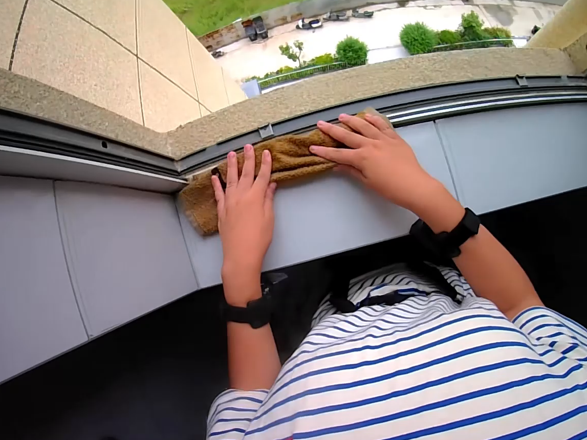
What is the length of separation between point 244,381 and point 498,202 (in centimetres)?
45.4

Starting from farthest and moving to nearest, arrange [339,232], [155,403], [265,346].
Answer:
[155,403], [339,232], [265,346]

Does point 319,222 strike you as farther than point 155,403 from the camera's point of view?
No

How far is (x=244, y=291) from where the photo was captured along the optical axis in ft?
1.239

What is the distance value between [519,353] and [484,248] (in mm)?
172

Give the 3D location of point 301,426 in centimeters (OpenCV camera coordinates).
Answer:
(0.5, 15.0, 19.4)

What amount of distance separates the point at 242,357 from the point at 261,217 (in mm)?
184

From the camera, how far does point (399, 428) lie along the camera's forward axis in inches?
6.27

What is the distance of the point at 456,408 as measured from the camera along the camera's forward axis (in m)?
0.154

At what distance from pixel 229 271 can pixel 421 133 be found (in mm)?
336

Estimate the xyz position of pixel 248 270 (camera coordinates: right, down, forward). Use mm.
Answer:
(-55, 62, 380)

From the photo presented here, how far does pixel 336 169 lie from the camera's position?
1.390 feet

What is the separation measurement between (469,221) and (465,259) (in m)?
0.047

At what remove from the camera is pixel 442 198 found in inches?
13.39

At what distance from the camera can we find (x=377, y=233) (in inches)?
17.27

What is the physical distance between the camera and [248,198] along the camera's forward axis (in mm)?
408

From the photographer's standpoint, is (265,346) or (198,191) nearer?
(265,346)

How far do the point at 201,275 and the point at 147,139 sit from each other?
0.841 ft

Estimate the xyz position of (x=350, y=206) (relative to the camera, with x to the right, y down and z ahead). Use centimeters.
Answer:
(8.1, -2.0, 44.3)

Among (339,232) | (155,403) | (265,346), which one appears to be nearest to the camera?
(265,346)

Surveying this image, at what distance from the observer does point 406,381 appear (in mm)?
194

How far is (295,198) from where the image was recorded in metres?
0.453

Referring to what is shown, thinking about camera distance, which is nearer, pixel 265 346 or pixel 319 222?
pixel 265 346
